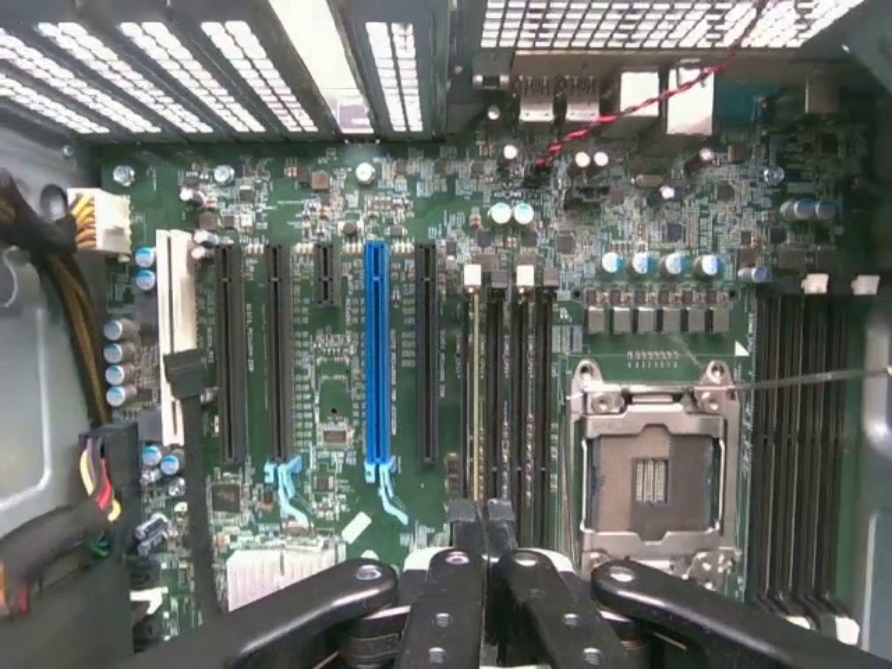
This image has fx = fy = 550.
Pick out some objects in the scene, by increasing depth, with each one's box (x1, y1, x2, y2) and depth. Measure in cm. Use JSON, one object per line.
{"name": "black cable bundle", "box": [0, 169, 110, 428], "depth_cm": 18.1}
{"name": "black memory slot", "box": [265, 245, 293, 461], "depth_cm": 22.5}
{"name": "black memory slot", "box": [215, 245, 247, 464], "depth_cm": 22.7}
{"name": "blue expansion slot", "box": [364, 241, 390, 482], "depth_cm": 22.7}
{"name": "black memory slot", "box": [415, 243, 440, 466], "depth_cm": 23.0}
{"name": "black memory slot", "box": [484, 287, 505, 499], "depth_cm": 23.1}
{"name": "green motherboard", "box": [103, 120, 866, 636], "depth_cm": 23.1}
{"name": "black memory slot", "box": [532, 287, 553, 548], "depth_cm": 23.3}
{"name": "black memory slot", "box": [817, 298, 847, 597], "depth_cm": 23.5}
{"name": "black memory slot", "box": [457, 295, 474, 498], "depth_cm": 23.5}
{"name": "black memory slot", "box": [509, 295, 531, 545], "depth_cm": 23.6}

